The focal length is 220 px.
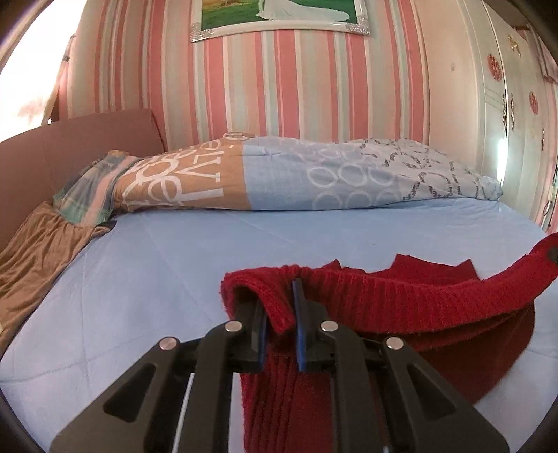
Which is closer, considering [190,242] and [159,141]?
[190,242]

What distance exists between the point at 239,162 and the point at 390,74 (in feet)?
4.84

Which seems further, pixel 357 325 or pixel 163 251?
pixel 163 251

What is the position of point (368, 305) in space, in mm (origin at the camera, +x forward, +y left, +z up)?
(120, -55, -48)

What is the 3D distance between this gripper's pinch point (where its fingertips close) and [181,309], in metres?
0.28

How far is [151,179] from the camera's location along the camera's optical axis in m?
0.66

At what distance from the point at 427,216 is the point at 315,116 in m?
1.15

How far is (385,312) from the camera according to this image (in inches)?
4.55

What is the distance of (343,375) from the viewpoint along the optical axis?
0.05m

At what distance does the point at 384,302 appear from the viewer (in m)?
0.12

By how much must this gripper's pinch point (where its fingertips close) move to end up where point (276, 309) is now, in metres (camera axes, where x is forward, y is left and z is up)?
(-0.040, 0.001, -0.001)

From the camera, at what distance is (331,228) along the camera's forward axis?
1.821 ft

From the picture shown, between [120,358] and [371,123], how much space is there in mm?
1807

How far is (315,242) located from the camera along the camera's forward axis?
499 mm

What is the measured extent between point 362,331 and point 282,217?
0.53 metres

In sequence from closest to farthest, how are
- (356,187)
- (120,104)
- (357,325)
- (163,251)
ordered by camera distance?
1. (357,325)
2. (163,251)
3. (356,187)
4. (120,104)

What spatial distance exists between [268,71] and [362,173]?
1.18 meters

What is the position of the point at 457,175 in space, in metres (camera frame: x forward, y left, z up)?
(0.680, -0.781, 0.235)

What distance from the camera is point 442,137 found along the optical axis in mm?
1182

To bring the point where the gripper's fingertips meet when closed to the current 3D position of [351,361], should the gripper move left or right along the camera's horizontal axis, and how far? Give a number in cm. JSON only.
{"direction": "right", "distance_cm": 2.4}

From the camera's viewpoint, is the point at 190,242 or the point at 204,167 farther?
the point at 204,167

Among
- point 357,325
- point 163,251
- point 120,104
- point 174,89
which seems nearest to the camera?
point 357,325

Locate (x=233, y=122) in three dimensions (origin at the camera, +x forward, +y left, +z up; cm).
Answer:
(142.7, 34.2, 79.1)

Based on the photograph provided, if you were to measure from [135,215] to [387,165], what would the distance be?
3.249 feet

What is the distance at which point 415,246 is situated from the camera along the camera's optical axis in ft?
1.47

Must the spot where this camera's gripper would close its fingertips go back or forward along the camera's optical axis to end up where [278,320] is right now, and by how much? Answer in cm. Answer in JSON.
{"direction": "back", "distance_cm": 4.3}

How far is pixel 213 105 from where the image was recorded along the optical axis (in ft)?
4.47
